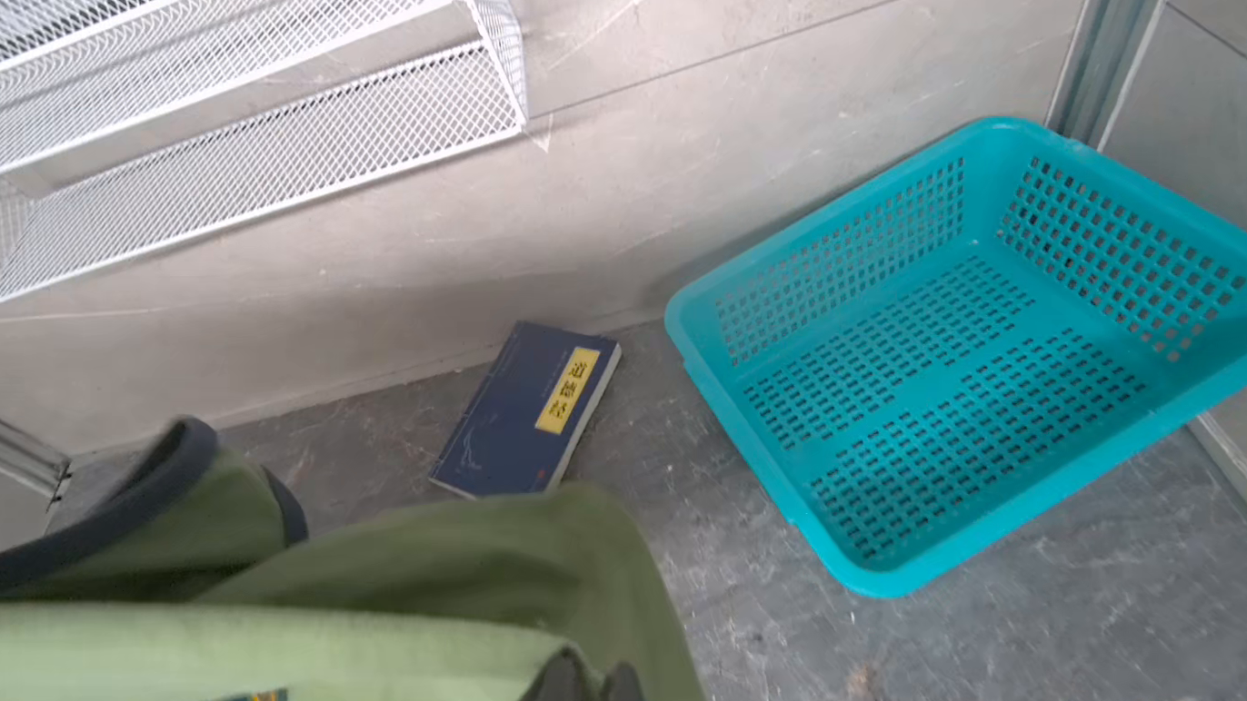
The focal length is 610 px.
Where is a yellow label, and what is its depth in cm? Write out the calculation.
Position in the image: (572, 384)
Opposite edges: (547, 431), (590, 348)
Span in the image = √((590 - 547)² + (431 - 348)²) = 93 px
Actual span ≈ 9.0 cm
Distance = focal length × actual span / span in the image = 610 × 9.0 / 93 = 59.0 cm
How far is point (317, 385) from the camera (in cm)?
72.1
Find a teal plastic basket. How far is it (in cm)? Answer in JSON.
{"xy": [1008, 312], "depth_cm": 53.5}
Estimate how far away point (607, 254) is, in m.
0.612
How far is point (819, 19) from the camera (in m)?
0.461
